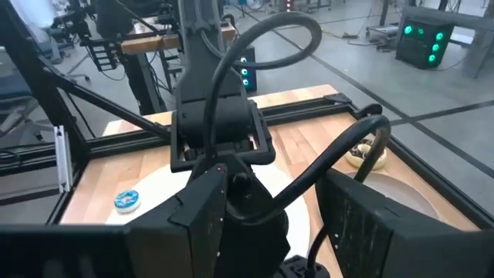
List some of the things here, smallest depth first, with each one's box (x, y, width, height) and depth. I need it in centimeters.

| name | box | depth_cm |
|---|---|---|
| white round plate | [364, 172, 75, 47] | 46.3 |
| blue donut | [114, 190, 26, 18] | 48.5 |
| donut with dark topping | [345, 138, 41, 32] | 52.7 |
| office chair | [0, 70, 53, 75] | 235.3 |
| black computer tower | [396, 18, 58, 51] | 317.6 |

